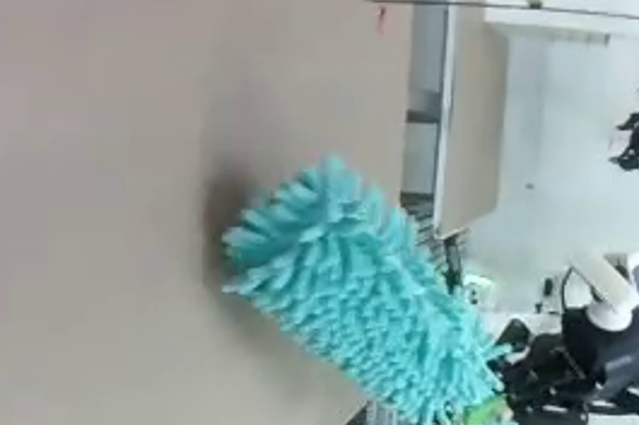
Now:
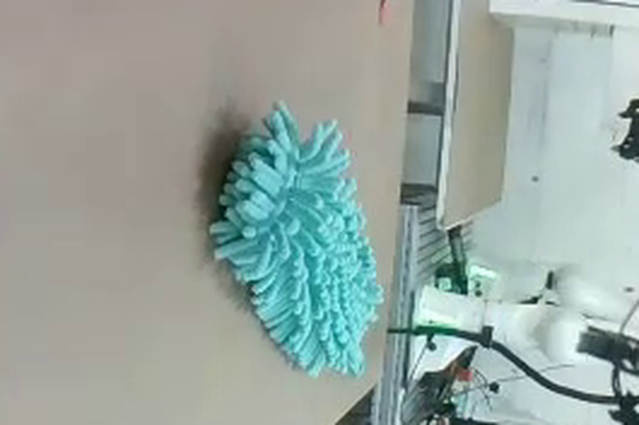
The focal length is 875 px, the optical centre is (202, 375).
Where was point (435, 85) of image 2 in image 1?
[431, 94]
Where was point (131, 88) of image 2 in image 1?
[135, 100]
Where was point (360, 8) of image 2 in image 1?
[360, 20]
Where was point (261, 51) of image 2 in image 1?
[263, 63]
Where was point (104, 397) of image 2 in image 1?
[108, 412]
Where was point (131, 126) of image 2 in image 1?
[135, 139]
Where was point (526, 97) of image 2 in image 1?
[522, 106]
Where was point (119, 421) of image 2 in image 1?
out of view
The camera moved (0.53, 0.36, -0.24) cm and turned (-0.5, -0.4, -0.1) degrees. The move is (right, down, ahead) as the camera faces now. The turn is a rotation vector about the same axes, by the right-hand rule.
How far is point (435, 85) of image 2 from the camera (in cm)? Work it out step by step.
In image 1: (431, 94)
Lens distortion: too large to triangulate
Depth by eye ≈ 176.2 cm
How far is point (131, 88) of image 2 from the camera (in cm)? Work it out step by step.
In image 1: (135, 100)
Lens distortion: too large to triangulate
Depth by eye ≈ 41.4 cm
